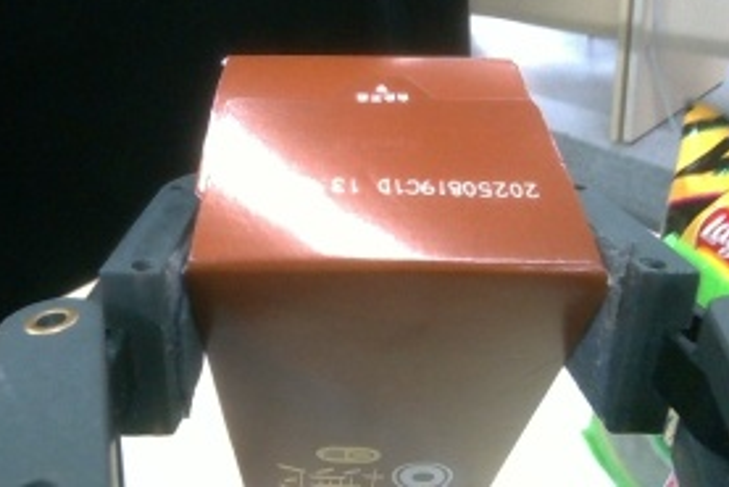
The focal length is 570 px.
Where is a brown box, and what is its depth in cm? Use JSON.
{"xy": [396, 277], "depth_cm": 7.4}
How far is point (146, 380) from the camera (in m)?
0.074
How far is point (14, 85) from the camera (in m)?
1.147
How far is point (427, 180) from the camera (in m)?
0.084
